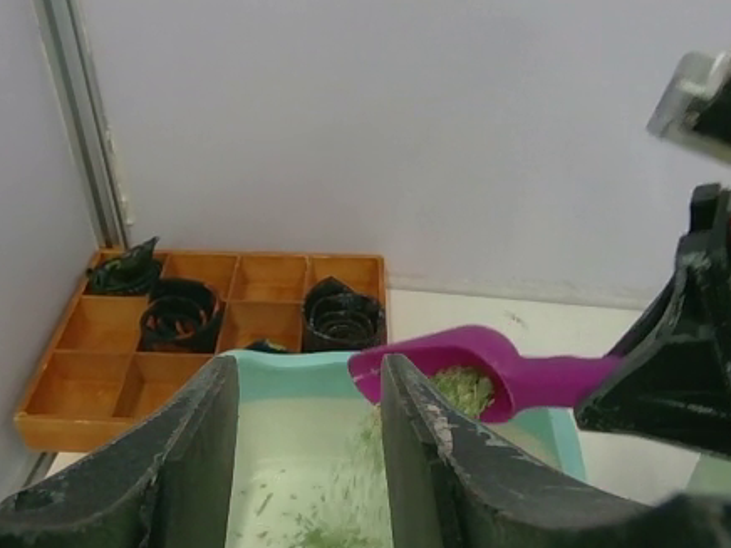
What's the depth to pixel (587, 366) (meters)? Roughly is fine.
0.33 m.
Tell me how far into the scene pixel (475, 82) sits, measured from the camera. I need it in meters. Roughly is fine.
About 0.65 m from the camera.
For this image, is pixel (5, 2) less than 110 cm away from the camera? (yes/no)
Yes.
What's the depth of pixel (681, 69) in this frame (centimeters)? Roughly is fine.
The depth is 25 cm.
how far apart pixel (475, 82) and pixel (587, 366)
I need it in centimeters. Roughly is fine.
It's about 39 cm.
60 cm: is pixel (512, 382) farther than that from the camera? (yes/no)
No.
